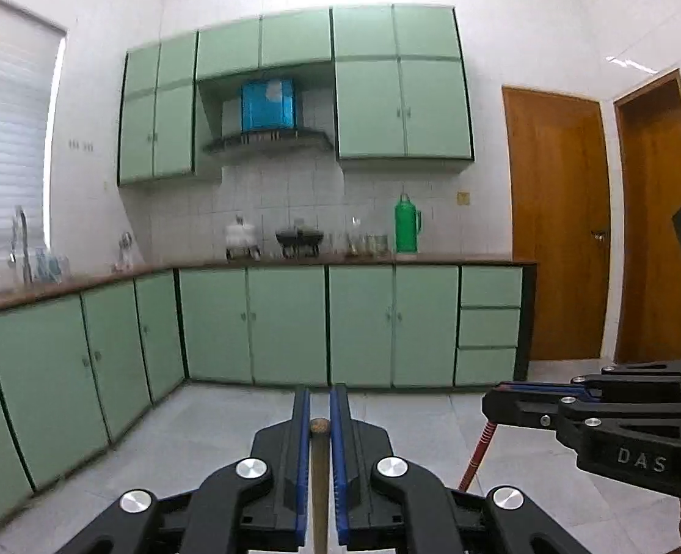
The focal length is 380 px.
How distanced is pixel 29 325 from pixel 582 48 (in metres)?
3.91

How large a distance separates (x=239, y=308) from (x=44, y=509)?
5.027ft

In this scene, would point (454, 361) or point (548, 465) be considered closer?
point (548, 465)

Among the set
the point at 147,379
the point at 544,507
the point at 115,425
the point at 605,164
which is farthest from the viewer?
the point at 605,164

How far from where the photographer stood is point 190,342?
7.261 ft

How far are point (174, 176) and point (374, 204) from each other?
4.430 ft

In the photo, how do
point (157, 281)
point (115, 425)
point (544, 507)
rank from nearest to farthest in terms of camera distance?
point (544, 507) → point (115, 425) → point (157, 281)

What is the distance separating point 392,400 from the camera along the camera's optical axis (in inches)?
80.18

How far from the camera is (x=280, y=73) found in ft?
6.98

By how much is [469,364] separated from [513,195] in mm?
1227

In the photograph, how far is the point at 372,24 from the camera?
1915 millimetres

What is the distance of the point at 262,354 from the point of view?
2166mm

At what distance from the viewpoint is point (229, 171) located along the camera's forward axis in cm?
258.8

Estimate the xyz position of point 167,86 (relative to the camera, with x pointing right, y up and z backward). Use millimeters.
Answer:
(-1144, 1312, -2108)

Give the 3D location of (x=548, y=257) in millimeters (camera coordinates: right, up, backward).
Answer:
(1506, 156, -2417)

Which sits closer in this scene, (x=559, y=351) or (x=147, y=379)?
(x=147, y=379)

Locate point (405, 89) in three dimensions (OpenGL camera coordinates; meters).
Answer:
(0.385, 1.086, -1.960)

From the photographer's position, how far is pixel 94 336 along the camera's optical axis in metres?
1.37

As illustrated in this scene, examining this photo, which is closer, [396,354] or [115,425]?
[115,425]

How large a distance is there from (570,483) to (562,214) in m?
1.91

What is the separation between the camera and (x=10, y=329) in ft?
2.99

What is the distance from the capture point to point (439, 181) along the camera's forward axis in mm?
2445

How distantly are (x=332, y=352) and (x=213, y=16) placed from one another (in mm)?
2809
